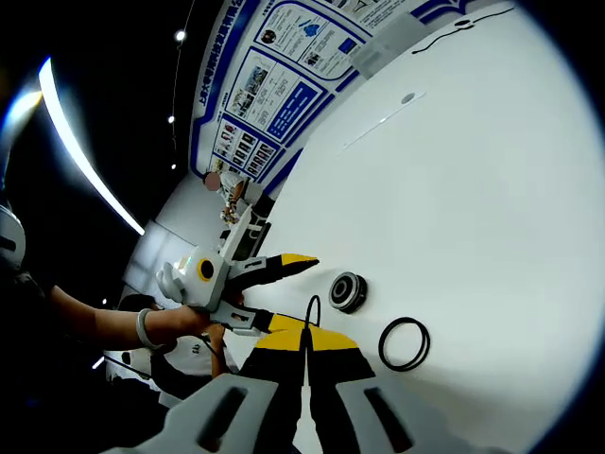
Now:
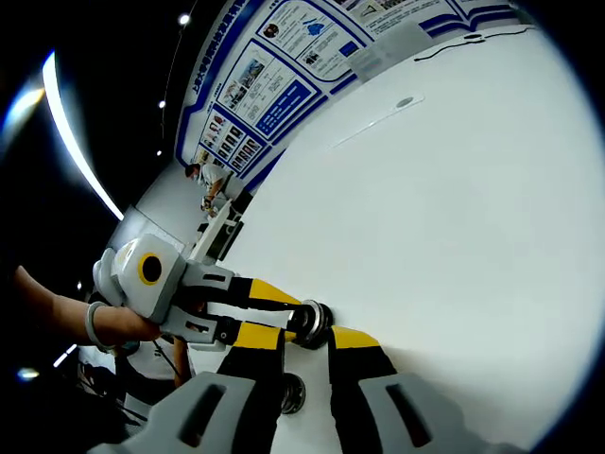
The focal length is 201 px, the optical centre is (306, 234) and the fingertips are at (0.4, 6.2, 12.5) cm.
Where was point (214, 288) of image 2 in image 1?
[255, 270]
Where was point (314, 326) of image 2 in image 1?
[351, 294]
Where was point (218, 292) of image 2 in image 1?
[259, 272]
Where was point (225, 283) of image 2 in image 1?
[262, 264]
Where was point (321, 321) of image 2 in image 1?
[357, 289]
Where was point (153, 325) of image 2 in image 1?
[205, 316]
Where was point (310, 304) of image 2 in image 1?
[348, 275]
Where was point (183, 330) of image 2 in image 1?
[229, 319]
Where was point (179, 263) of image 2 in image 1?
[224, 264]
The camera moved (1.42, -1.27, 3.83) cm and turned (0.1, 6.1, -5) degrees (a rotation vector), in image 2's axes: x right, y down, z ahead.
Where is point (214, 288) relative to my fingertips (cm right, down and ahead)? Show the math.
Match in image 1: (255, 270)
Lens distortion: too large to triangulate
Depth by eye ≈ 17.0 cm
Right of the camera ≈ -8.7 cm
Down from the camera ≈ 5.1 cm
Offset = (right, down, depth) - fingertips = (-8.7, 5.1, 17.0) - (0.4, 6.2, 12.5) = (-9.1, -1.1, 4.5) cm
Between the fingers? no
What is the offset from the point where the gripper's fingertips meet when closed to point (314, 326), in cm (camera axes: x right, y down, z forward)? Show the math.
Match in image 1: (351, 294)
Lens distortion: too large to triangulate
Depth by eye ≈ 14.6 cm
Right of the camera ≈ 0.6 cm
Down from the camera ≈ 7.3 cm
Offset = (right, down, depth) - fingertips = (0.6, 7.3, 14.6) - (0.4, 6.2, 12.5) = (0.2, 1.1, 2.1) cm
Between the fingers? no
